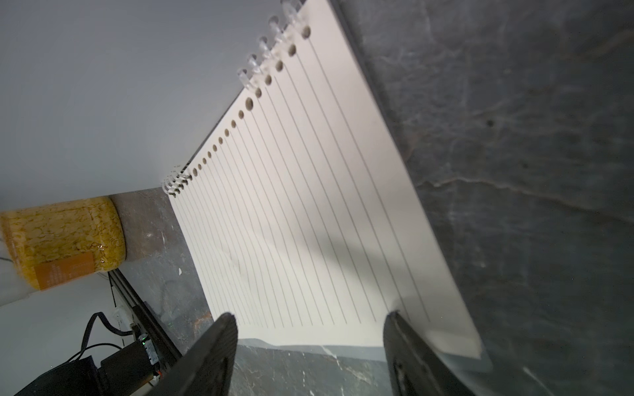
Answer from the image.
The camera sees the notebook at a depth of 11.7 cm.
In image space, the end effector points at the notebook after moving up.
The arm's lateral step to align the jaws with the notebook is 0.1 cm to the right.
